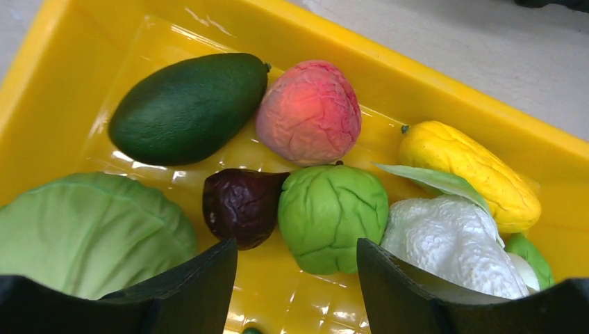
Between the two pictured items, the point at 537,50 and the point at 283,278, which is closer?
the point at 283,278

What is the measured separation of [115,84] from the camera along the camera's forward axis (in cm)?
20.4

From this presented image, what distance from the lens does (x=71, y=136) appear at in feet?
0.599

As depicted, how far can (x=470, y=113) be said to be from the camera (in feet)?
0.623

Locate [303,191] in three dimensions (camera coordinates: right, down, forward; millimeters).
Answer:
(2, 12, 172)

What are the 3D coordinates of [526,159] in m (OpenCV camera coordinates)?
(0.166, -0.008, 0.218)

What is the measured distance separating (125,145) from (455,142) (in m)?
0.199

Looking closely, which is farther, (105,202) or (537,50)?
(537,50)

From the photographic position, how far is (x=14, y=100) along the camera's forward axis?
0.143 metres

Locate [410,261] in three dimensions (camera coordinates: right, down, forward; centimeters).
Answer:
(5.8, 4.8, 15.7)

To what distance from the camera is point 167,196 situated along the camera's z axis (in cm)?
20.6

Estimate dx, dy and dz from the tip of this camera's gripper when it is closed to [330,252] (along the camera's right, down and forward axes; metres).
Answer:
(0.019, 0.008, 0.017)

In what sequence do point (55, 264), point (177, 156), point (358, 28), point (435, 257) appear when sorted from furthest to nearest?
point (358, 28) → point (177, 156) → point (435, 257) → point (55, 264)

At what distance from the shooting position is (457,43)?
10.05 inches

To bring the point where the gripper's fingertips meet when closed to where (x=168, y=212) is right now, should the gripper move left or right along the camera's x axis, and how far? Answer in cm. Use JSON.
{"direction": "left", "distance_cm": 6.6}

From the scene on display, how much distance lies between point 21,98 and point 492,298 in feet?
0.674

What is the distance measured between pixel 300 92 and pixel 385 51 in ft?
0.188

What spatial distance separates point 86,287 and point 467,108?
220 mm

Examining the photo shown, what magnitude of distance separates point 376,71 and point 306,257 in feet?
0.387

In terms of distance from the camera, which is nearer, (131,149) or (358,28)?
(131,149)

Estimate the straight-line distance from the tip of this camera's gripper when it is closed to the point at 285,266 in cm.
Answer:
7.8

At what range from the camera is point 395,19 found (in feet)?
0.811

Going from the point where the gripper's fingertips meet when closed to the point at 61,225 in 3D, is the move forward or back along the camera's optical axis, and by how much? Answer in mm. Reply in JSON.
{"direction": "back", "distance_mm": 20}

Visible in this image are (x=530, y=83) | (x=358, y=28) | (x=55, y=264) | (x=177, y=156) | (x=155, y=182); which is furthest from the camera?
(x=530, y=83)

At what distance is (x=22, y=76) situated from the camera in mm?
144

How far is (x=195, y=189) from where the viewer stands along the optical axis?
8.22 inches

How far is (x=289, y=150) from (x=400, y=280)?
0.359ft
